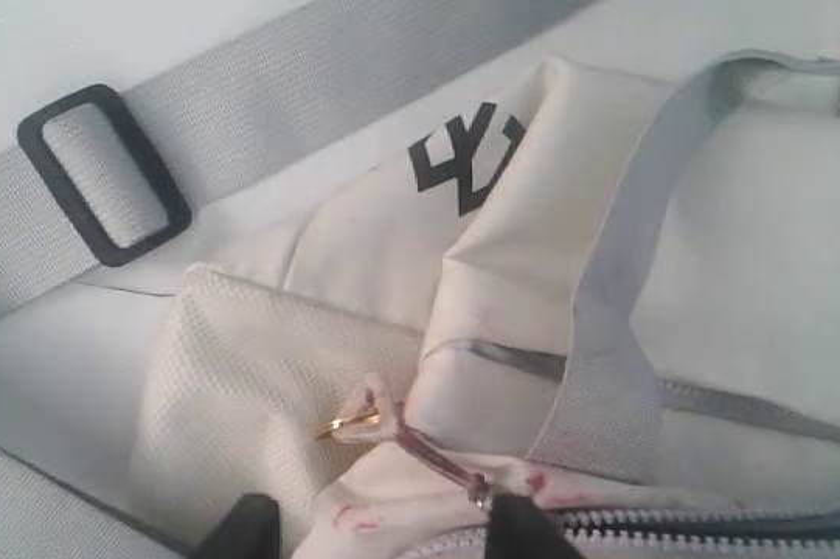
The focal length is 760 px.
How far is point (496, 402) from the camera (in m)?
0.213
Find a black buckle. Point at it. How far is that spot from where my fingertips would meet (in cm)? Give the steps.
Where the fingertips would meet: pixel (388, 541), depth ≈ 12.0 cm
Black buckle: pixel (103, 97), depth ≈ 21.5 cm
Ahead = object depth - fingertip depth = 21.5 - 12.0 = 9.5 cm
Right of the fingertips ≈ -7.8 cm
Down from the fingertips ≈ -9.9 cm
Straight-line distance = √(ahead² + right² + down²) = √(9.5² + (-7.8)² + (-9.9)²) = 15.8 cm
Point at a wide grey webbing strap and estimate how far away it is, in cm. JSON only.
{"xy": [603, 426], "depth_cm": 20.2}
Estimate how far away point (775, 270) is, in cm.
25.6
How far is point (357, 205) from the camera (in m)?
0.231
